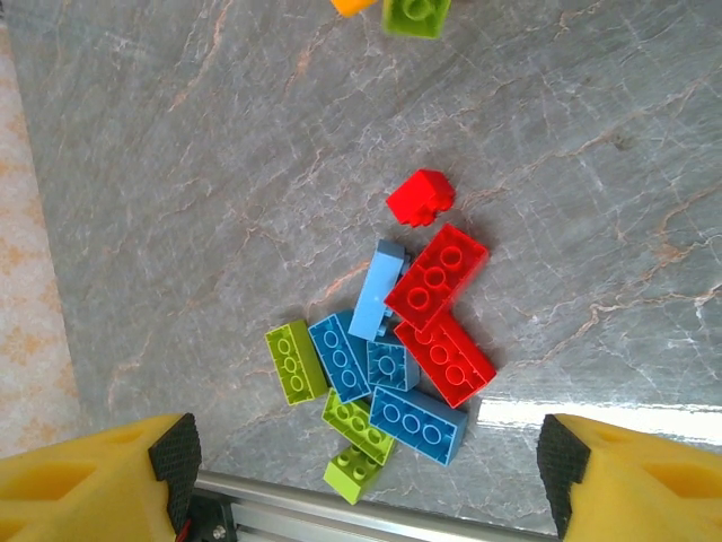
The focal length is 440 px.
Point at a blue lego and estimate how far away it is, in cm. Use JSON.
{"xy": [417, 420], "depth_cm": 29.7}
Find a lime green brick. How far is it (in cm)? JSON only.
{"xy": [289, 343], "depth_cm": 36.1}
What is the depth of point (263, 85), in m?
0.38
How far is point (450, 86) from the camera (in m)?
0.28
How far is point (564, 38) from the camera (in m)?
0.24
